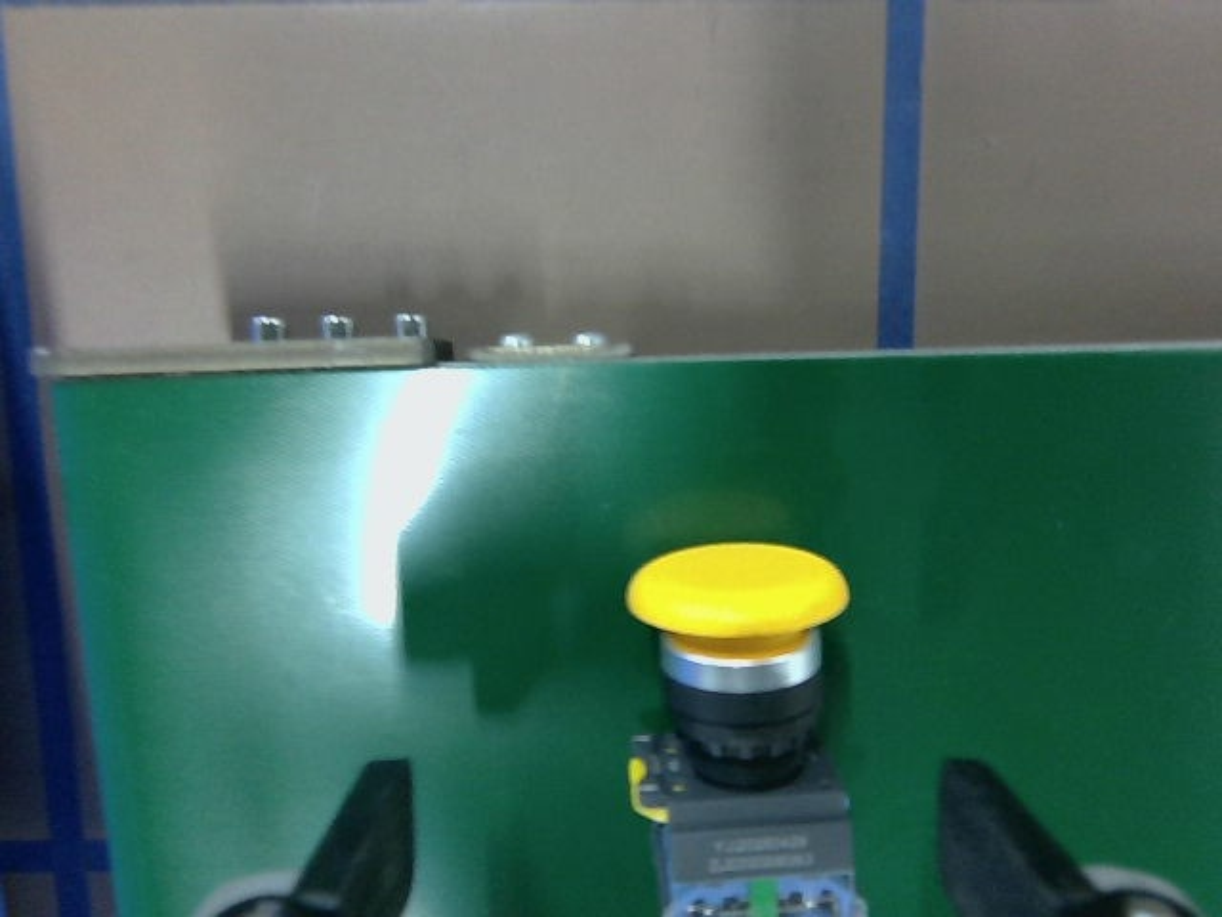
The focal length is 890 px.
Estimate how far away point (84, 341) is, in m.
0.240
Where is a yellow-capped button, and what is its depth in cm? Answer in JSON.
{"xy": [732, 591], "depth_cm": 16.4}
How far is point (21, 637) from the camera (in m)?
0.251
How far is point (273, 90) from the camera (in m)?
0.231
